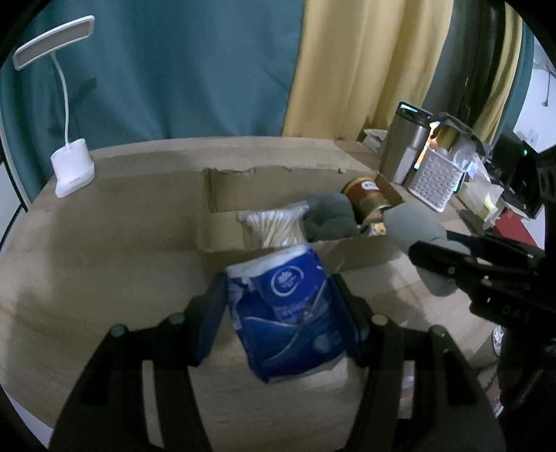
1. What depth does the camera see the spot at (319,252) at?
0.194 m
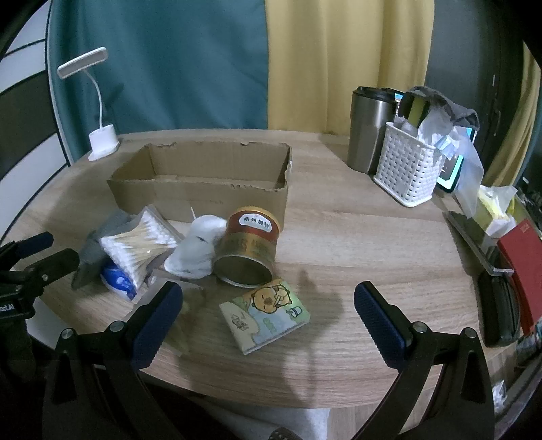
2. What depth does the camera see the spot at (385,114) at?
0.283 m
